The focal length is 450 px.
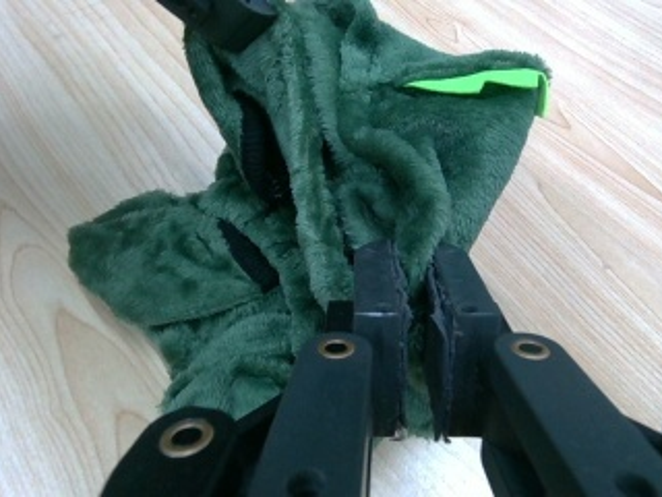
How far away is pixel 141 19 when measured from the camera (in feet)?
1.03

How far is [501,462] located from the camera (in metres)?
0.07

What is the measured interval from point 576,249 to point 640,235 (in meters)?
0.04

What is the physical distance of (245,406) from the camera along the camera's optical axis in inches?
6.17

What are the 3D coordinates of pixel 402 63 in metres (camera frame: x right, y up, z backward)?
(0.022, 0.057, -0.137)

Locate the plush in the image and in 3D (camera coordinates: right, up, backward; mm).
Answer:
[325, 177], at (-1, 19, -123)

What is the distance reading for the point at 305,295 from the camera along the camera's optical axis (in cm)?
17.4

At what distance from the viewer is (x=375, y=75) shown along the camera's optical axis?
0.14 meters

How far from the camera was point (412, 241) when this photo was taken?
98 millimetres

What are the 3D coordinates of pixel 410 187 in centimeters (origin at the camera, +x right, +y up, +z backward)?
(1.8, 1.4, -10.1)

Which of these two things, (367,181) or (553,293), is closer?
(367,181)

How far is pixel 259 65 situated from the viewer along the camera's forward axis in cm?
14.4

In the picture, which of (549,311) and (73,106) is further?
(73,106)

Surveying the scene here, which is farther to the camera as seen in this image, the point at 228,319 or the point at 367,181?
the point at 228,319

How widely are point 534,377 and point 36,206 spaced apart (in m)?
0.25

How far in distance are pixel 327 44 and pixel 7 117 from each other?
22.1cm

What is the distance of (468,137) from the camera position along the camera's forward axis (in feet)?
0.36

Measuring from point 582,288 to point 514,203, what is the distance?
0.183ft
